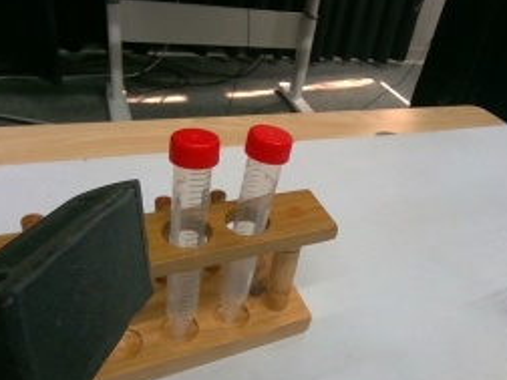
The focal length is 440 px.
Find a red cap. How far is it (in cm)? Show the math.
Pixel: (194, 143)
Endpoints: (170, 148), (218, 148)
Apparent span = 218 - 170 = 48 px
Physical span ≈ 2.0 cm
Depth = focal length × physical span / apparent span = 440 × 2.0 / 48 = 18.3 cm
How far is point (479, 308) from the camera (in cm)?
32.1
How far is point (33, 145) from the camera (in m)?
0.399
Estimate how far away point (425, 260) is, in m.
0.353
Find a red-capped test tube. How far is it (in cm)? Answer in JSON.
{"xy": [268, 139], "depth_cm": 19.5}
